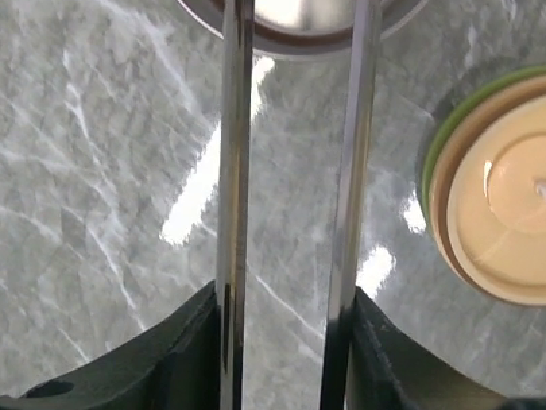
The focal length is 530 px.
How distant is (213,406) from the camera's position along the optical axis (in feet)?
0.389

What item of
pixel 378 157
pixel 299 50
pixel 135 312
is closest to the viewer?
pixel 299 50

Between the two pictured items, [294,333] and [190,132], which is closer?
[190,132]

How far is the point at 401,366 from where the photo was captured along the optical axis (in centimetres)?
8.5

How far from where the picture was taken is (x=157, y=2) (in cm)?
25.2

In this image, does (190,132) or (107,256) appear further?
(107,256)

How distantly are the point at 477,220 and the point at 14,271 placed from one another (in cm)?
25.2

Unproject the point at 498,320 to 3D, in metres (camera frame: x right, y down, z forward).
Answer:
(0.127, 0.065, 0.287)

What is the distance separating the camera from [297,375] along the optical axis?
31.0 cm

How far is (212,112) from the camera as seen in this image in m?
0.266

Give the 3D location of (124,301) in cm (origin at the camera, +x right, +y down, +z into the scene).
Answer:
(-8.4, 5.5, 30.4)

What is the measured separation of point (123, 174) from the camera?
0.920 ft

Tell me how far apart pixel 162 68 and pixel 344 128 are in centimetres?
9.3

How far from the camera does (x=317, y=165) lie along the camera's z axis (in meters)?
0.269

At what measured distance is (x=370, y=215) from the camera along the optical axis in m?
0.275

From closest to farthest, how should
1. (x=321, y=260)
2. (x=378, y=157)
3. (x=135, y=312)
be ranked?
(x=378, y=157), (x=321, y=260), (x=135, y=312)

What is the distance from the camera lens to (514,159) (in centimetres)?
23.0

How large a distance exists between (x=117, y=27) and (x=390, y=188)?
0.153 meters

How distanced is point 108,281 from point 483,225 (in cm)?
20.3

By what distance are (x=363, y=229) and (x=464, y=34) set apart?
4.22 inches

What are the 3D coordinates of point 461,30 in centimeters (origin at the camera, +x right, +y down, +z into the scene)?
(8.8, -8.1, 24.3)

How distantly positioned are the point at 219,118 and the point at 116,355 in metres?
0.186
